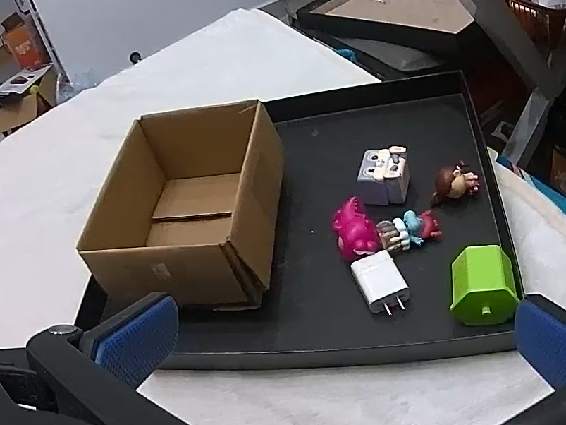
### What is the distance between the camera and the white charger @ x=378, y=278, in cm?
roughly 44.0 centimetres

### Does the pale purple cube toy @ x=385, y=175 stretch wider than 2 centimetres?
yes

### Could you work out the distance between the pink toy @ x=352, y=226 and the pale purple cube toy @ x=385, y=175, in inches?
roughly 2.5 inches

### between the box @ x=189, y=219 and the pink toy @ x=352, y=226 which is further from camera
the box

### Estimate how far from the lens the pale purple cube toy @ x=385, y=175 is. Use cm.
roughly 49.6 centimetres

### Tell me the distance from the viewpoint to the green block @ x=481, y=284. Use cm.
roughly 38.3 centimetres

